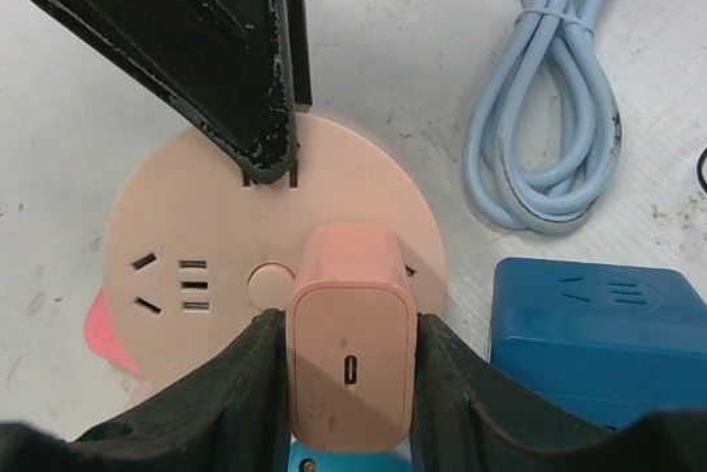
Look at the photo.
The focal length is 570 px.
left or right the blue cube socket @ (610, 338):
Right
